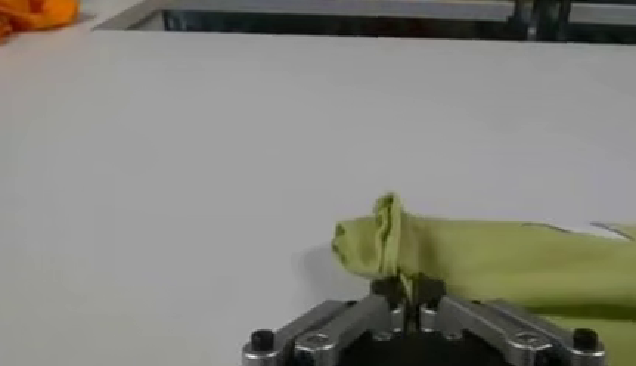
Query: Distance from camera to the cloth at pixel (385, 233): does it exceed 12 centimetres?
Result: Yes
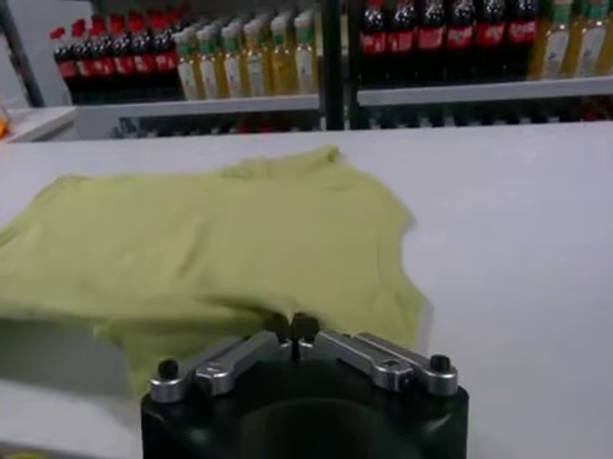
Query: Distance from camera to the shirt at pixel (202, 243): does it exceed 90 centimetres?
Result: No
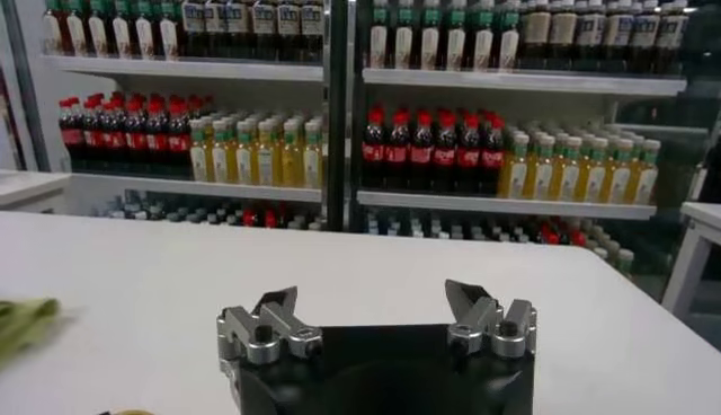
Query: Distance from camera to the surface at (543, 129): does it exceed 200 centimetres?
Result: No
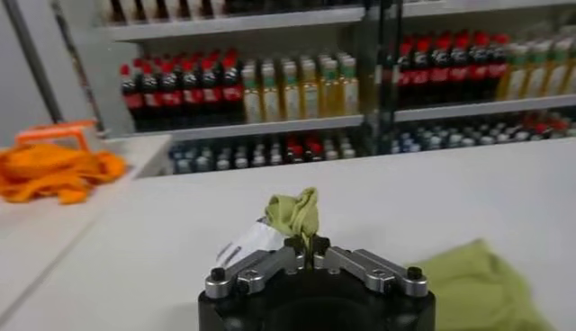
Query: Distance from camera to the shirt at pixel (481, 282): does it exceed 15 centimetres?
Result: Yes
